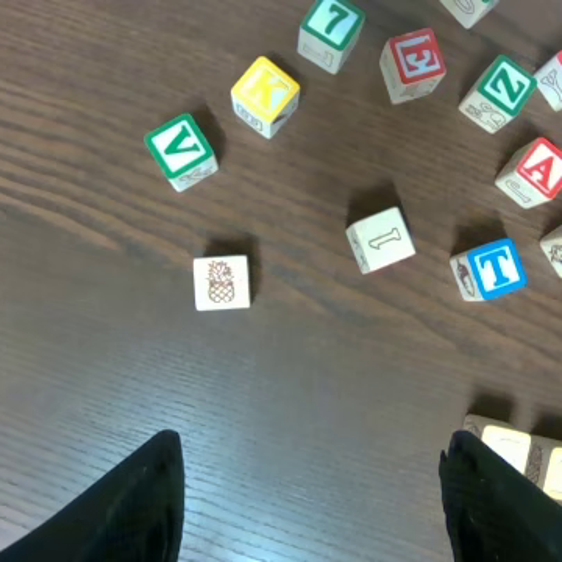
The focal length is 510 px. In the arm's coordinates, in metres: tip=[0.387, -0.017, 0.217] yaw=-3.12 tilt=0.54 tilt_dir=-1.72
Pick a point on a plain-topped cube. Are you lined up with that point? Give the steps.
Plain-topped cube: pixel (380, 241)
Where the gripper would land: (270, 361)
Offset right in the picture ≈ 0.062 m
Offset up in the picture ≈ 0.074 m
Picture right, in the arm's axes = (cos(yaw), sin(yaw)) = (cos(-3.12), sin(-3.12)) = (-1.000, -0.022)
Picture up, in the arm's axes = (-sin(yaw), cos(yaw)) = (0.022, -1.000)
Move = offset right · picture right + offset up · picture up = 0.062 · (-1.000, -0.022) + 0.074 · (0.022, -1.000) = (-0.060, -0.075) m
Target = tip + move = (0.387, -0.017) + (-0.060, -0.075) = (0.327, -0.092) m
Distance to move = √((-0.060)² + (-0.075)²) = 0.096 m
Lined up (within 0.02 m)? 0.096 ≥ 0.02, so no
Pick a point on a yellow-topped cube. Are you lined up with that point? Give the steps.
Yellow-topped cube: pixel (266, 91)
Where the gripper would land: (270, 361)
Offset right in the picture ≈ -0.007 m
Offset up in the picture ≈ 0.159 m
Picture right, in the arm's axes = (cos(yaw), sin(yaw)) = (cos(-3.12), sin(-3.12)) = (-1.000, -0.022)
Picture up, in the arm's axes = (-sin(yaw), cos(yaw)) = (0.022, -1.000)
Move = offset right · picture right + offset up · picture up = -0.007 · (-1.000, -0.022) + 0.159 · (0.022, -1.000) = (0.010, -0.159) m
Target = tip + move = (0.387, -0.017) + (0.010, -0.159) = (0.397, -0.176) m
Distance to move = √(0.010² + (-0.159)²) = 0.159 m
Lined up (within 0.02 m)? 0.159 ≥ 0.02, so no
